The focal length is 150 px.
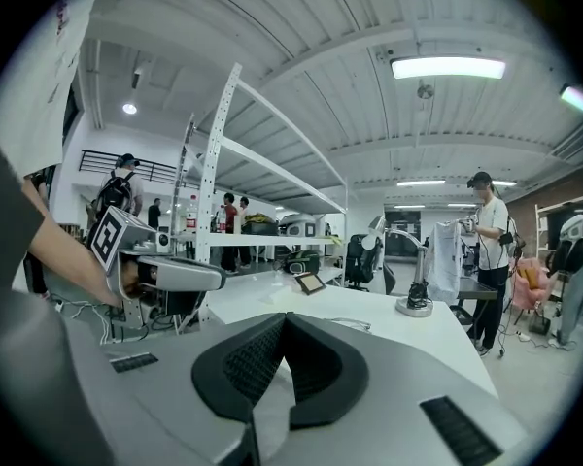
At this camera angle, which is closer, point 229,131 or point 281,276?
point 229,131

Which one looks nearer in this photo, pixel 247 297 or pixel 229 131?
pixel 247 297

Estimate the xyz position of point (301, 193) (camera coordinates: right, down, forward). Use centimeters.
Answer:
(9.5, -36.8, 134.2)

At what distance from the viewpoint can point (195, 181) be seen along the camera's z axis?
947 mm

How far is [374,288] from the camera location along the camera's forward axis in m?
2.773

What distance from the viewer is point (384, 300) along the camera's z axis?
1.834ft

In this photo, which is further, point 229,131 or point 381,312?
point 229,131

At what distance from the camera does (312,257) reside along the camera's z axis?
1.519m

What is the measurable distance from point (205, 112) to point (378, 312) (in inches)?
58.82

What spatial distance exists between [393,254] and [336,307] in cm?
579.6

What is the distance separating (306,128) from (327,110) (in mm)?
544

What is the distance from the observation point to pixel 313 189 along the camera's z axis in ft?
3.953

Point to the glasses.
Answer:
(349, 324)

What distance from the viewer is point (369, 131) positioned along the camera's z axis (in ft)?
7.001

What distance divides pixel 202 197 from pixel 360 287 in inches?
110.18

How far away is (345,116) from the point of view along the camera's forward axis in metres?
1.908

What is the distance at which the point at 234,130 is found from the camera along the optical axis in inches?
38.80

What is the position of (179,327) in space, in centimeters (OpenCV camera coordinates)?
(-74.7, 62.7, 71.9)
